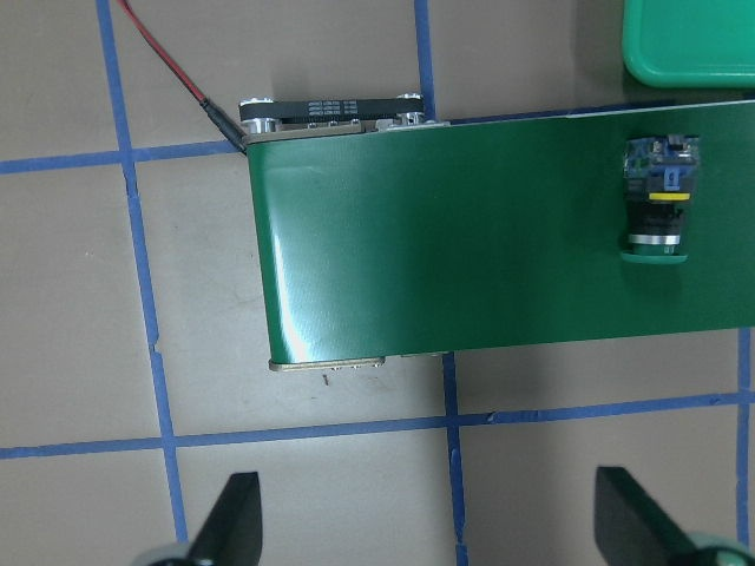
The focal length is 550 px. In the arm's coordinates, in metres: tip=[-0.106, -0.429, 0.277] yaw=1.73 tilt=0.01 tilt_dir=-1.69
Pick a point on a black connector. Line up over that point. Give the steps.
Black connector: at (229, 129)
Spot straight below the gripper: (404, 335)
Offset right in the image: about -0.130 m
Offset up in the image: about 0.149 m
Image right, in the arm's axes = (cos(yaw), sin(yaw)) = (cos(1.73), sin(1.73)) = (-0.159, 0.987)
Image up, in the arm's axes = (-sin(yaw), cos(yaw)) = (-0.987, -0.159)
Move = offset right * image right + offset up * image up = -0.130 * (-0.159, 0.987) + 0.149 * (-0.987, -0.159) = (-0.126, -0.152) m
Target = tip + move = (-0.106, -0.429) + (-0.126, -0.152) = (-0.232, -0.581) m
Length of the move = sqrt((-0.126)^2 + (-0.152)^2) = 0.197 m
Lined up already (within 0.02 m)? 0.197 >= 0.02, so no
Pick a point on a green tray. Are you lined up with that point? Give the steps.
Green tray: at (690, 41)
Spot straight below the gripper: (404, 335)
Offset right in the image: about 0.217 m
Offset up in the image: about 0.206 m
Image right, in the arm's axes = (cos(yaw), sin(yaw)) = (cos(1.73), sin(1.73)) = (-0.159, 0.987)
Image up, in the arm's axes = (-sin(yaw), cos(yaw)) = (-0.987, -0.159)
Move = offset right * image right + offset up * image up = 0.217 * (-0.159, 0.987) + 0.206 * (-0.987, -0.159) = (-0.238, 0.181) m
Target = tip + move = (-0.106, -0.429) + (-0.238, 0.181) = (-0.344, -0.248) m
Length of the move = sqrt((-0.238)^2 + 0.181^2) = 0.299 m
Lined up (within 0.02 m)? 0.299 >= 0.02, so no
